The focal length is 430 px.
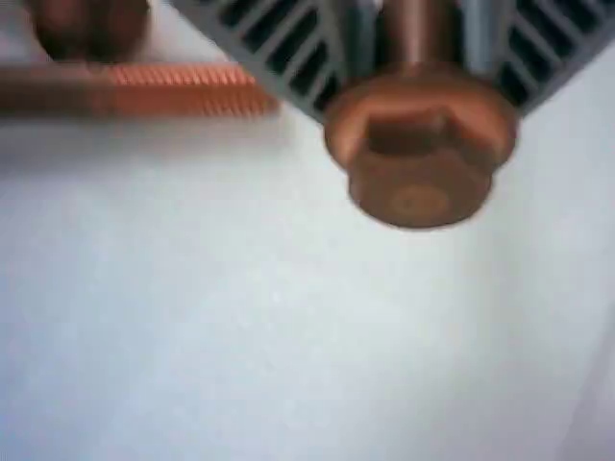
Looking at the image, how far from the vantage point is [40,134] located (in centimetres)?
17.5

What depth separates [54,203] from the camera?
0.612 feet

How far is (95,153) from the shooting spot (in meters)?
0.18

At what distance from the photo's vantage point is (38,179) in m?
0.18

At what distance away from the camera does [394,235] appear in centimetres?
19.6

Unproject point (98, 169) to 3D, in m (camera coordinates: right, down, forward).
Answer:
(-0.087, -0.025, 0.181)

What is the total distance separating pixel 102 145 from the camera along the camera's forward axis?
0.18 meters

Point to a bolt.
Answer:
[418,154]

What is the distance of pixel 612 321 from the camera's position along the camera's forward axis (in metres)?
0.21

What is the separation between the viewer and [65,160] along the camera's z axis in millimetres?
180
